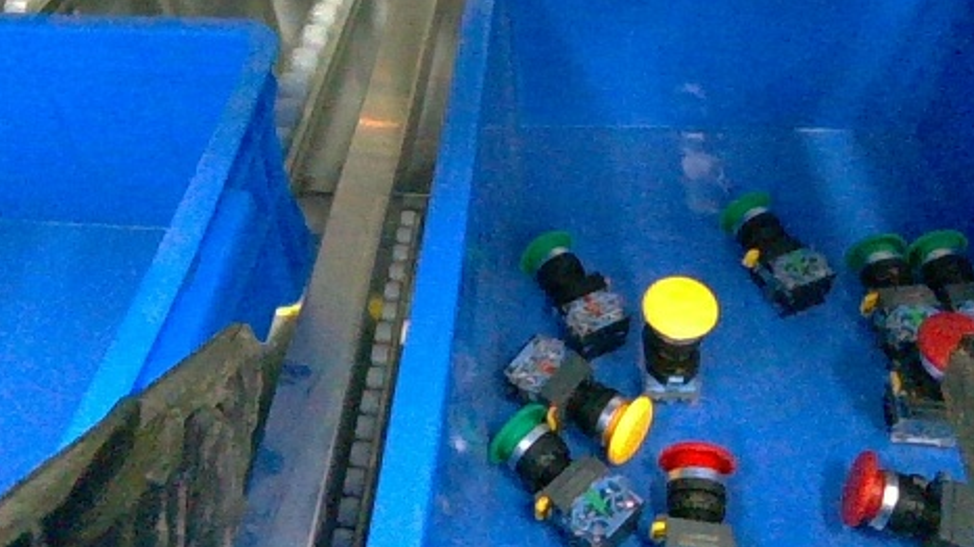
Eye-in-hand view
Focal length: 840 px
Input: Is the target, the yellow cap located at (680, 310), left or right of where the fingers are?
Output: I'd say right.
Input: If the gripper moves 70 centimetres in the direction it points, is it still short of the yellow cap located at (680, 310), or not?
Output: no
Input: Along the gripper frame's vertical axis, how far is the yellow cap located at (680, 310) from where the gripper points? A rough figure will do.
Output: Move the gripper 24 centimetres down.
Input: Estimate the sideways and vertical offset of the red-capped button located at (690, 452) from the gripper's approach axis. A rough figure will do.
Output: Go 8 centimetres right and 27 centimetres down.
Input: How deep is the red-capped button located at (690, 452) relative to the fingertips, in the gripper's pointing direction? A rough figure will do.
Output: Approx. 22 centimetres.
